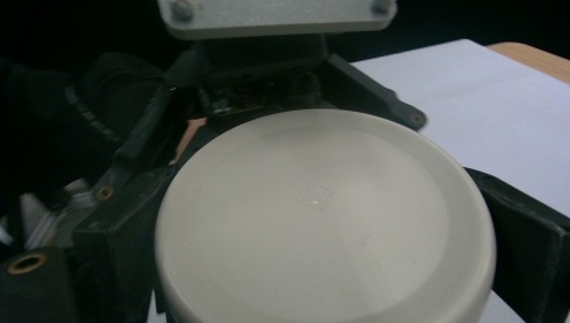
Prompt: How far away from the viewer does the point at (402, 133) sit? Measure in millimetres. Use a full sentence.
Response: The point at (402, 133) is at a depth of 87 mm.

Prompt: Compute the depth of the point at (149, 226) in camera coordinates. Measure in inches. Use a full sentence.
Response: Measured from the camera, the point at (149, 226) is 2.8 in away.

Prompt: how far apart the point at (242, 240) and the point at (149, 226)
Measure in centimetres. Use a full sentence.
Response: The point at (242, 240) and the point at (149, 226) are 2.5 cm apart.

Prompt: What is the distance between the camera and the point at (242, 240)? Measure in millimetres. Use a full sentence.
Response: Along the camera's viewing axis, the point at (242, 240) is 64 mm out.

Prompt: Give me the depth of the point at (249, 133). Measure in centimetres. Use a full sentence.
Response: The depth of the point at (249, 133) is 9.1 cm.

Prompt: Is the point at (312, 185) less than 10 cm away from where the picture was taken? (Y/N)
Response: Y

